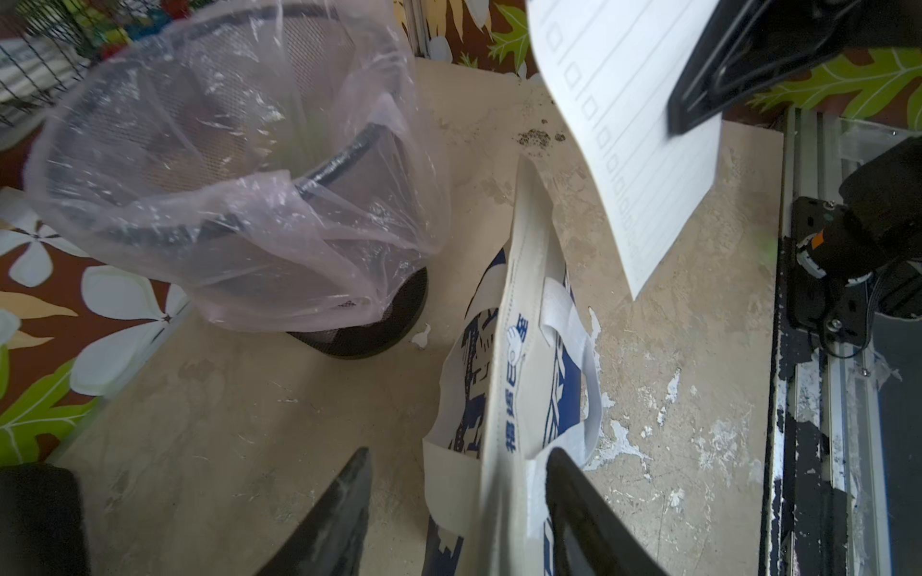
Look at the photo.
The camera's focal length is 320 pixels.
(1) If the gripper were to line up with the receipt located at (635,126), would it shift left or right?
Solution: right
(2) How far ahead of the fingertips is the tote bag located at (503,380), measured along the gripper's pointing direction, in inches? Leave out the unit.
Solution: 1.1
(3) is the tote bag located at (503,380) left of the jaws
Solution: no
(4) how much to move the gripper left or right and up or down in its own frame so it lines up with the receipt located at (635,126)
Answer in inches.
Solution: right: 2.2 / up: 3.3
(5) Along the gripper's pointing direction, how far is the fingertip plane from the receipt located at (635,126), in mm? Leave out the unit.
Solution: 50
